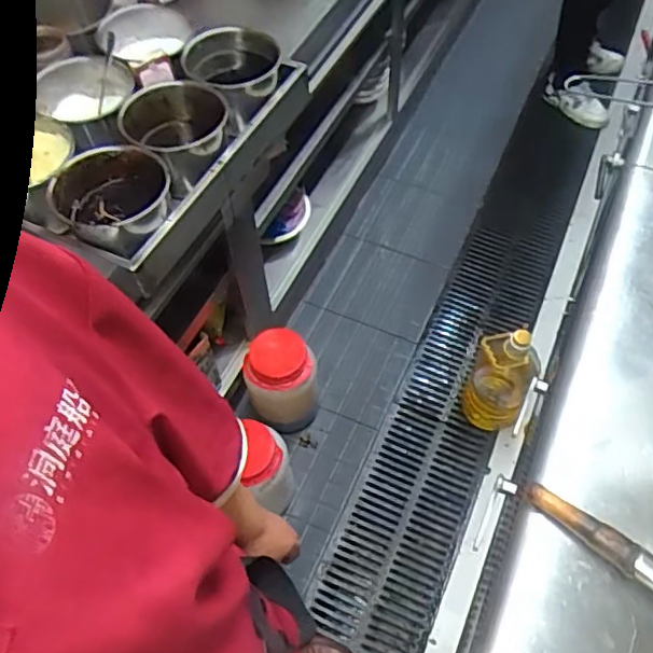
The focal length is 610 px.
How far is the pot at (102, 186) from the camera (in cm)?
88.6
